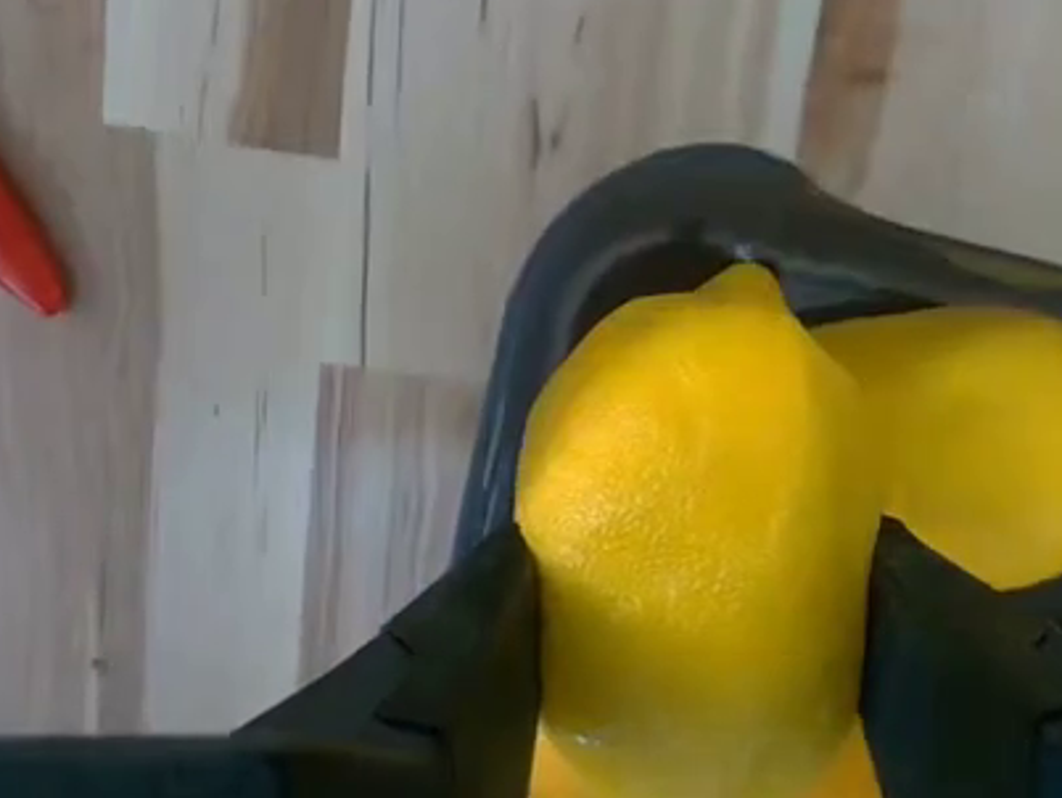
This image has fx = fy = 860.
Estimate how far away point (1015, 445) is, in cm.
12.6
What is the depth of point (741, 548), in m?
0.091
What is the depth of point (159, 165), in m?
0.162
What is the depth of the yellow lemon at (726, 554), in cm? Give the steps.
Physical size ~ 3.8 cm
Endpoints: (526, 542), (869, 564)
Size in pixels = sqrt((869 - 526)**2 + (564 - 542)**2) = 344 px
Distance = focal length * physical size / size in pixels = 860 * 3.8 / 344 = 9.5 cm
